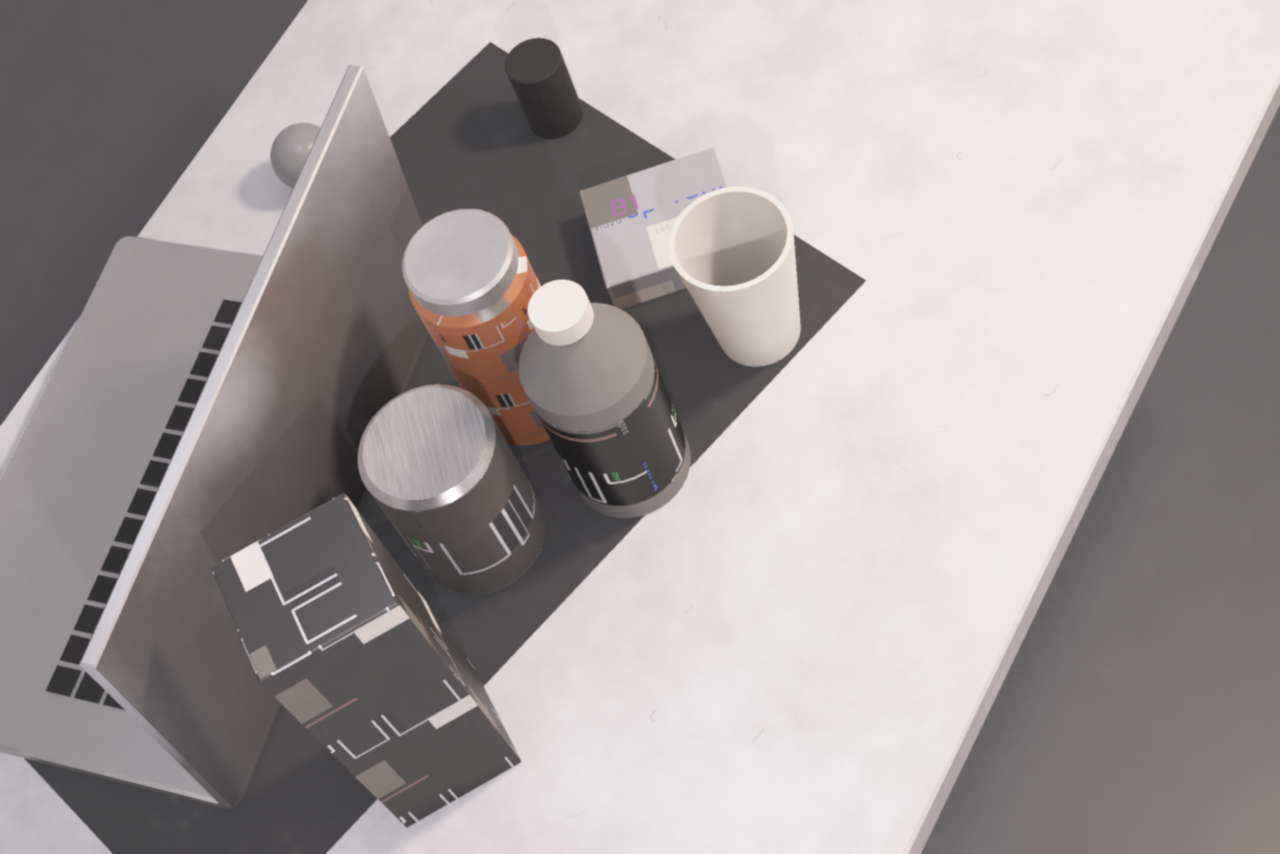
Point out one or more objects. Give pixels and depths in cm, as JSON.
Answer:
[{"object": "laptop", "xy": [221, 479], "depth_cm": 94.6}, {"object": "can", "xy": [453, 488], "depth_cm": 99.3}]

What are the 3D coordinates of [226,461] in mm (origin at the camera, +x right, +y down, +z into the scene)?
(-199, 17, 947)

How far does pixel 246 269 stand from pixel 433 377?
0.151m

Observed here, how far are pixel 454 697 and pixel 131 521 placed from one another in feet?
0.974

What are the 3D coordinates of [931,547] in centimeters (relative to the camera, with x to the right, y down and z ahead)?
(15.4, 6.4, 104.0)

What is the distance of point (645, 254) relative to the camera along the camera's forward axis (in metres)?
1.142

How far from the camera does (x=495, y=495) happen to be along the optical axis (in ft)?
3.336

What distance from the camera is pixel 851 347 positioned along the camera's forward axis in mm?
1112

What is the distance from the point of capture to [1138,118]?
1145mm

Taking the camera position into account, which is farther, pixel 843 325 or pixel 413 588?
pixel 843 325

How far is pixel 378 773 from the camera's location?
0.967 m

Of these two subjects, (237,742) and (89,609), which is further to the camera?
(89,609)

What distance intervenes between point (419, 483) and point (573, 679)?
0.140m

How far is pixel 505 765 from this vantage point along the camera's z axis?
1.024 m

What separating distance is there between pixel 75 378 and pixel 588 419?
38.5cm

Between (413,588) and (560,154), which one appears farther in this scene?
(560,154)

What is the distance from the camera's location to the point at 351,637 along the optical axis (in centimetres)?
86.2

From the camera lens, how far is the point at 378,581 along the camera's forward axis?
86.6 centimetres
